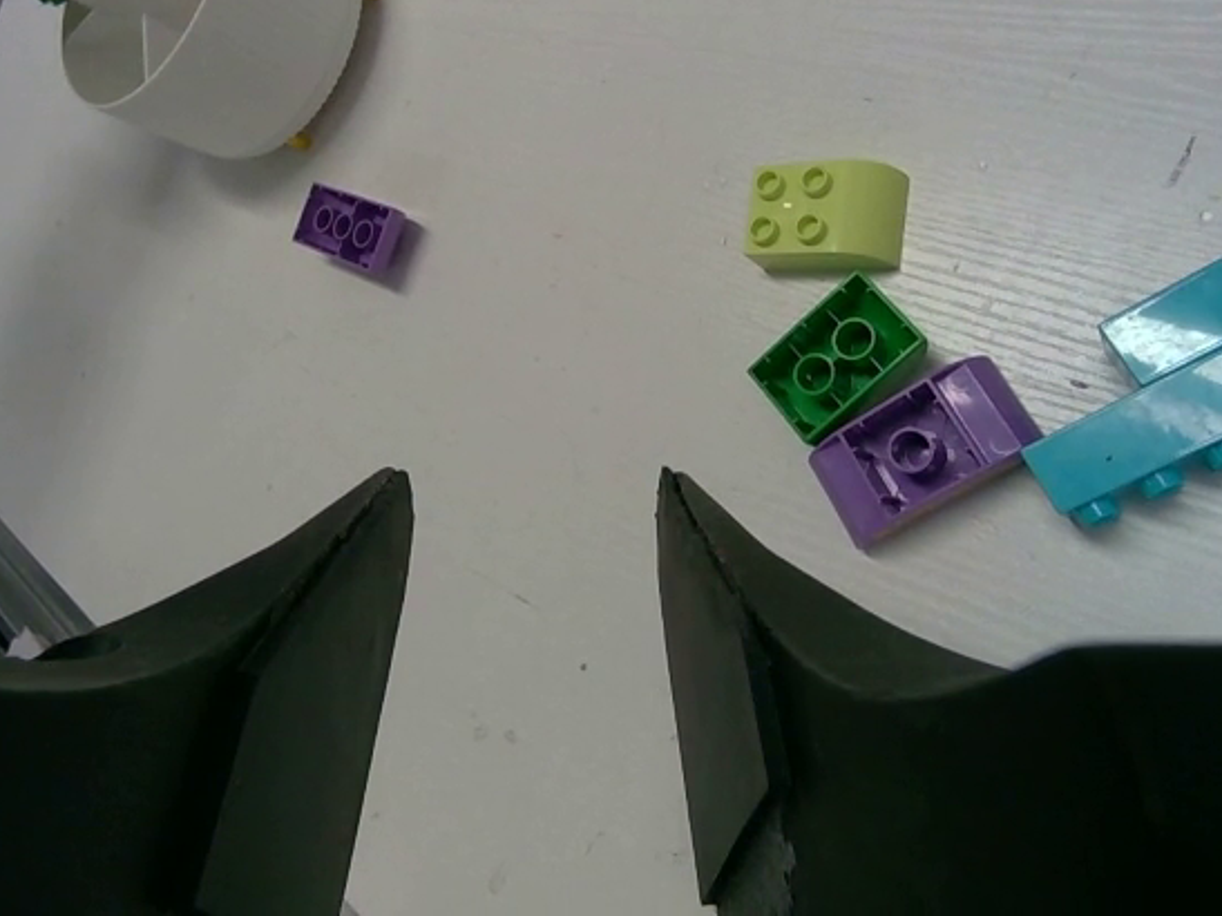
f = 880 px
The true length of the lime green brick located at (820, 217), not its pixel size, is 4.9 cm.
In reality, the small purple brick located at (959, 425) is 3.3 cm wide.
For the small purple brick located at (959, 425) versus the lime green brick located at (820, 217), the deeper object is the lime green brick.
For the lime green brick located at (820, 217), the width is 3.4 cm.
